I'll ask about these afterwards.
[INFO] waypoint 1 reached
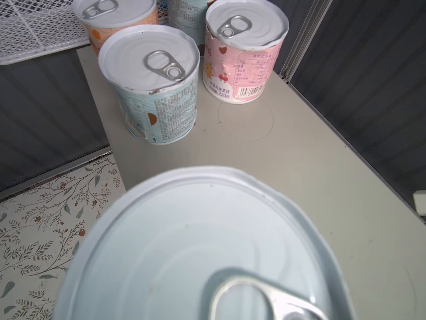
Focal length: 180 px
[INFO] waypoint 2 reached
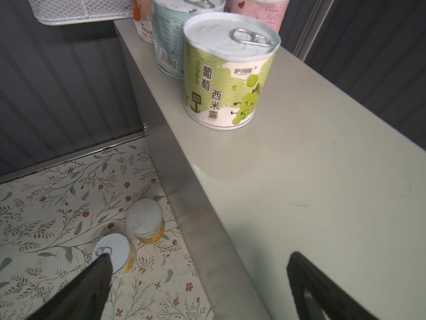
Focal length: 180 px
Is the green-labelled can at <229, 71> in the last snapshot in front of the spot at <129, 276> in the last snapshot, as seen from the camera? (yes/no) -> Yes.
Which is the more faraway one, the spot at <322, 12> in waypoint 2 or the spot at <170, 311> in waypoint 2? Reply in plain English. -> That would be the spot at <322, 12> in waypoint 2.
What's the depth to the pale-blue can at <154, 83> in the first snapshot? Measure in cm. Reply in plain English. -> It's about 12.3 cm away.
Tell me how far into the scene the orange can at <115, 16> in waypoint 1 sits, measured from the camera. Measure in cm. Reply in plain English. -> 15.1 cm.
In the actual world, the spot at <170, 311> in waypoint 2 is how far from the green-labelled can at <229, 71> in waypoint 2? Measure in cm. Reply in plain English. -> About 43.3 cm, straight-line.
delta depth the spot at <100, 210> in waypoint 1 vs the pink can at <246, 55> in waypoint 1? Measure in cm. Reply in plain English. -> 30.7 cm.
